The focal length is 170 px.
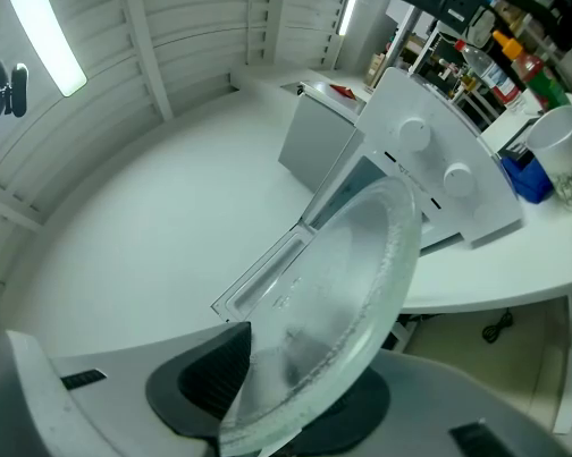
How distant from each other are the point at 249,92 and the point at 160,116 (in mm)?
1072

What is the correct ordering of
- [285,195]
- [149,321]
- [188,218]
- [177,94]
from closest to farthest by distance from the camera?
[149,321] → [188,218] → [285,195] → [177,94]

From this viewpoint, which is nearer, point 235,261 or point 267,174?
point 235,261

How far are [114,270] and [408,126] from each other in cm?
147.1

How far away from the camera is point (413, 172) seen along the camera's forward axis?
0.677 ft

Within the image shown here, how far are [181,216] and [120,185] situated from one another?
0.715 metres

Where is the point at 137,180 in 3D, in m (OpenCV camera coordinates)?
(-1.191, -0.413, 1.102)

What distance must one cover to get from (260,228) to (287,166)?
1.660ft

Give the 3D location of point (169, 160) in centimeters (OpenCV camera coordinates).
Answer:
(-96.9, -59.5, 123.3)

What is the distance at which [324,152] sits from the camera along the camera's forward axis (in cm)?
98.6

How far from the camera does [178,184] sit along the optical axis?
3.754ft

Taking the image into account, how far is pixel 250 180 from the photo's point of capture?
1.249 m

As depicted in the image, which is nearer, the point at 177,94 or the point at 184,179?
the point at 184,179

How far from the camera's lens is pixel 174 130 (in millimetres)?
1400

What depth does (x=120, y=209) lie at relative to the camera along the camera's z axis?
97.8cm

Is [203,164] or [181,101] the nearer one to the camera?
[203,164]

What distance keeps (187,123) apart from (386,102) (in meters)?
1.960

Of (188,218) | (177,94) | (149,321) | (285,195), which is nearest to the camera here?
(149,321)

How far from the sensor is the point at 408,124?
0.161 meters

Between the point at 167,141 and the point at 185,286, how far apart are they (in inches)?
53.80

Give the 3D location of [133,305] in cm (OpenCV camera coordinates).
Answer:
(-92.0, 45.6, 75.2)

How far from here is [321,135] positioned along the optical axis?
0.928 metres

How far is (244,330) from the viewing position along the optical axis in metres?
0.092
